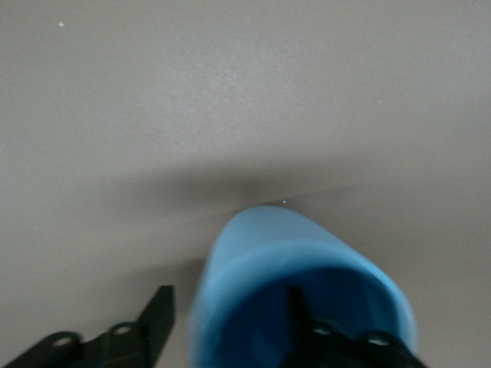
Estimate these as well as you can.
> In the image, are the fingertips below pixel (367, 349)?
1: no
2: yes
1
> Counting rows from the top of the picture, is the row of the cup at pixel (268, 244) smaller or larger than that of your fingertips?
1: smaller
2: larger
1
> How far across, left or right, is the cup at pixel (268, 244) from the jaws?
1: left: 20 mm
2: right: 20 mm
2
